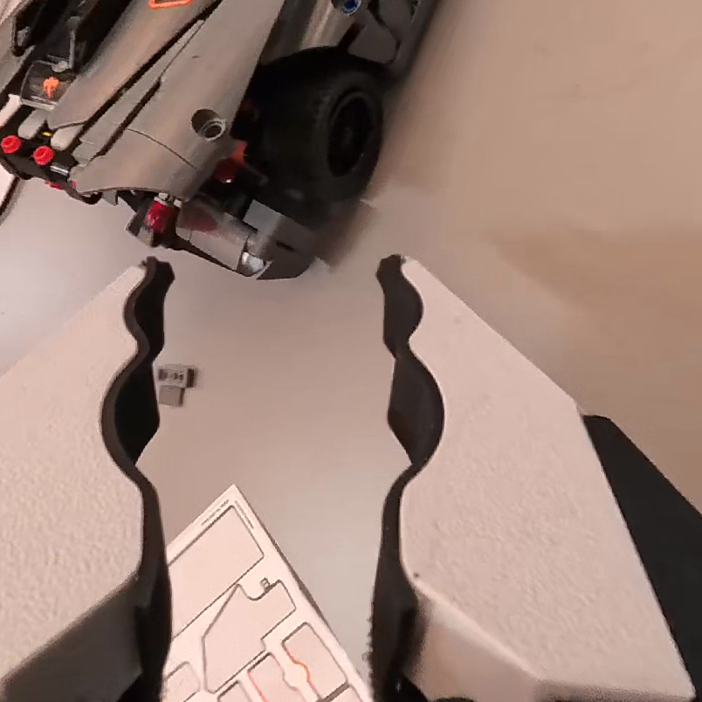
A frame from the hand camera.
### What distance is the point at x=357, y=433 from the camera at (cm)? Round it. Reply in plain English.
It's 25 cm away.

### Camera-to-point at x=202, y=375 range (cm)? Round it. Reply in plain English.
Around 28 cm.

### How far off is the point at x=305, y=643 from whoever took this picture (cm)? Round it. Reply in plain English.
That's 25 cm.

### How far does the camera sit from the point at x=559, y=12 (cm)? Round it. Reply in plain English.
Maybe 24 cm.

